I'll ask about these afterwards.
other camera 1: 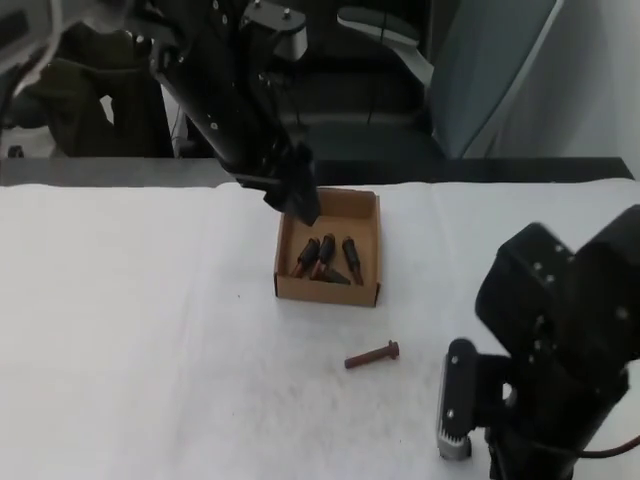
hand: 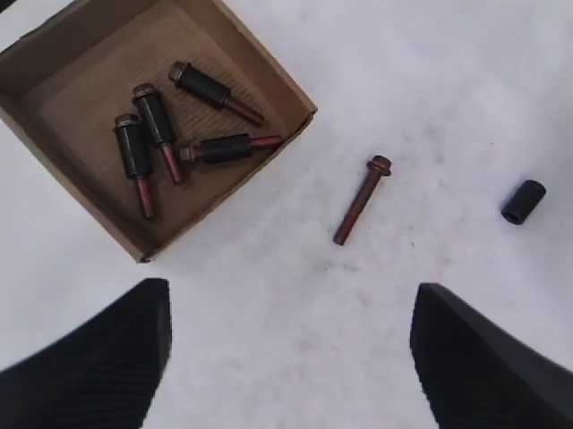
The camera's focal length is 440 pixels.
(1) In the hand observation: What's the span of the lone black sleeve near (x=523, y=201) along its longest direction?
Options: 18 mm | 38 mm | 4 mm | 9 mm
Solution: 38 mm
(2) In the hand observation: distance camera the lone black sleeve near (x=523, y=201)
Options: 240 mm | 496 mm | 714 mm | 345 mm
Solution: 345 mm
